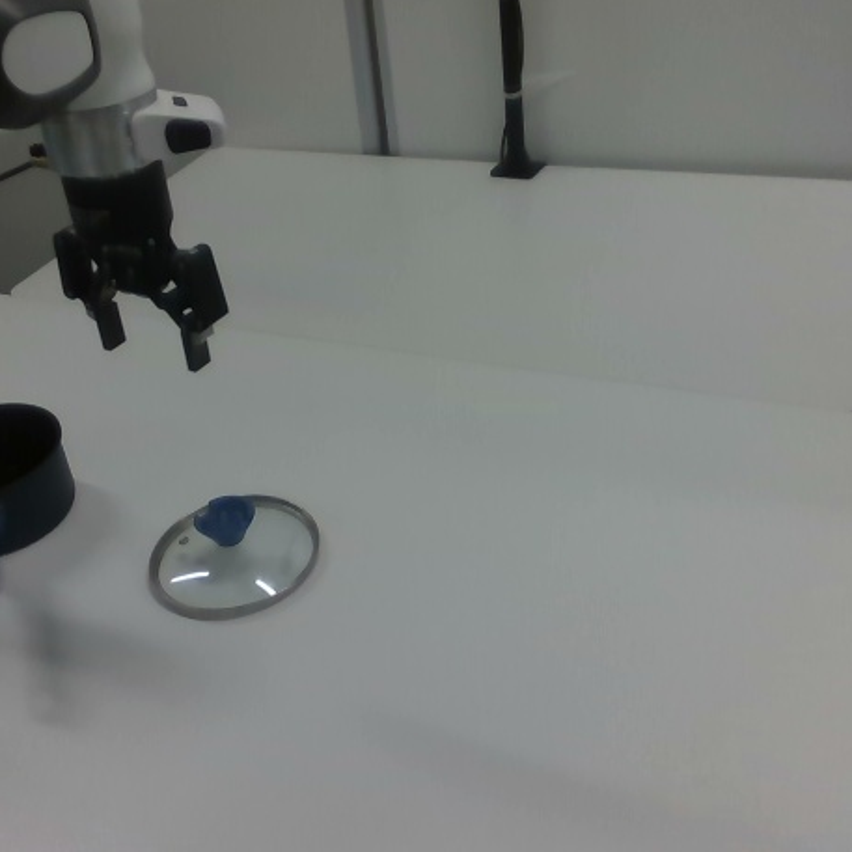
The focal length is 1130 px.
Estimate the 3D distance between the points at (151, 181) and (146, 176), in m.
0.006
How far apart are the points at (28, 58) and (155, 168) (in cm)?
15.6
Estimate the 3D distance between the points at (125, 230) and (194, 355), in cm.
11.5
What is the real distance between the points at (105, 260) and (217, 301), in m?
0.092
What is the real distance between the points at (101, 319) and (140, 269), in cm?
8.6
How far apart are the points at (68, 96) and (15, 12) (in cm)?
6.6
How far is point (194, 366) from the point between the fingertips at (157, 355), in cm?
5.0
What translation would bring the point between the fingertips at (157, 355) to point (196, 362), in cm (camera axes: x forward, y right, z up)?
-3.4, 3.7, -0.7
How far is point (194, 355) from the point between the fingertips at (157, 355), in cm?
5.1
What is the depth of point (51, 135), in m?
0.791
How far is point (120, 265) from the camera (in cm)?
87.2
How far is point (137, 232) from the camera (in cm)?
83.0
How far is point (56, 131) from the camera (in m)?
0.785
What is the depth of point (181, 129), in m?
0.803
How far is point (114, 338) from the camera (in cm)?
94.0
